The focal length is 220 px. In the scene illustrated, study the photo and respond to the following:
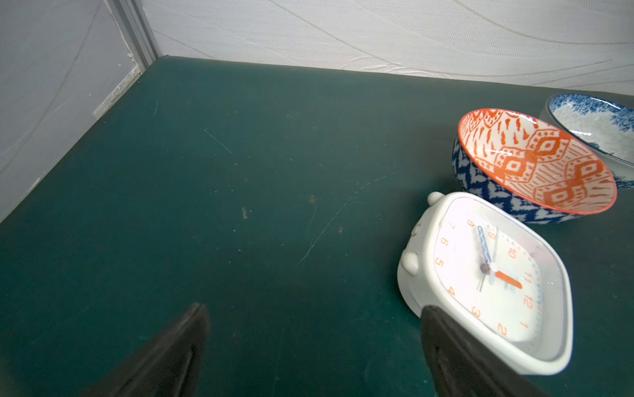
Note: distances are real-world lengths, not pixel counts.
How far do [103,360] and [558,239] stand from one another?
1.193 ft

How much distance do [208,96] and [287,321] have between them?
0.289 metres

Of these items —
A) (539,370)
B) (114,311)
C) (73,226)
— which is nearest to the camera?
(539,370)

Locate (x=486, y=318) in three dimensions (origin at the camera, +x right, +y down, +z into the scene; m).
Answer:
(0.099, 0.068, 0.128)

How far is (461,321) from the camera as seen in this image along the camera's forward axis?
0.118 metres

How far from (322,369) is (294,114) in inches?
9.89

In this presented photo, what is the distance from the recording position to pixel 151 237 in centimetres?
17.8

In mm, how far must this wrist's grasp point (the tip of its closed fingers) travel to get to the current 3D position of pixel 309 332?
61

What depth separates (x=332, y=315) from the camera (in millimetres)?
152

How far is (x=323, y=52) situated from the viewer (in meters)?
0.365

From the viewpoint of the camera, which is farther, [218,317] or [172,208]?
[172,208]

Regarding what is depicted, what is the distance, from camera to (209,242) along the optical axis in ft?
0.583

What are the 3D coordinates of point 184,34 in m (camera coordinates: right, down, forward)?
(-0.202, -0.231, 0.344)

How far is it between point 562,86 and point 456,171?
431 mm

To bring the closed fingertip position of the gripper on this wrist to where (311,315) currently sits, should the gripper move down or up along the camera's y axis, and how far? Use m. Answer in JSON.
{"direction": "down", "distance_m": 0.027}

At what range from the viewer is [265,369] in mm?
132

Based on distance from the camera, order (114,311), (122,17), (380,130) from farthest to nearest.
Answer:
(122,17) → (380,130) → (114,311)

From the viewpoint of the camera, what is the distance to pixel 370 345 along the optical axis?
143mm

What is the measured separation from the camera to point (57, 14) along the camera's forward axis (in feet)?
0.859

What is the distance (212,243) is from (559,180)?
30.3cm

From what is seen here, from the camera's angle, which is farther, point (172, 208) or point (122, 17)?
point (122, 17)

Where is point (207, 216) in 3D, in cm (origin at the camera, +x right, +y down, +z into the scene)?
(-9.3, 1.9, 19.2)

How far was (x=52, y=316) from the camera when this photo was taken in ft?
0.466

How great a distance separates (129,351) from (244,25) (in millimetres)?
386

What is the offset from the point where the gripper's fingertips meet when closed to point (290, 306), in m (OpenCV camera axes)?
(-0.017, 0.023, 0.058)

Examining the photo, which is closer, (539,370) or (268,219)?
(539,370)

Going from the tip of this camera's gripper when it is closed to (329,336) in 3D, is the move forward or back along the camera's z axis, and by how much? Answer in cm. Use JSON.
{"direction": "forward", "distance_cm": 4.9}
